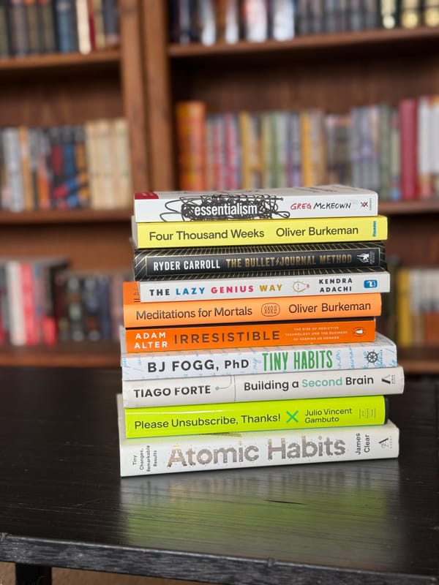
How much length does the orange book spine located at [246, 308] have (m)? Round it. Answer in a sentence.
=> Based on the photo, the length of the orange book spine located at [246, 308] is estimated at 0.23 m.
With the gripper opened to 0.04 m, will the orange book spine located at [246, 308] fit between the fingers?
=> yes
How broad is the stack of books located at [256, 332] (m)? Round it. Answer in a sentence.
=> The span of the stack of books located at [256, 332] from edge to edge is 0.26 m.
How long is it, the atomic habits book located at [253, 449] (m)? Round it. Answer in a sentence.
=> At full length, the atomic habits book located at [253, 449] measures close to 0.25 m.
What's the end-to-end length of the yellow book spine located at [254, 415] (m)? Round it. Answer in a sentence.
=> Along its longest axis, the yellow book spine located at [254, 415] measures 0.23 m.
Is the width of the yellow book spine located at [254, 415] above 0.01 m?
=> yes
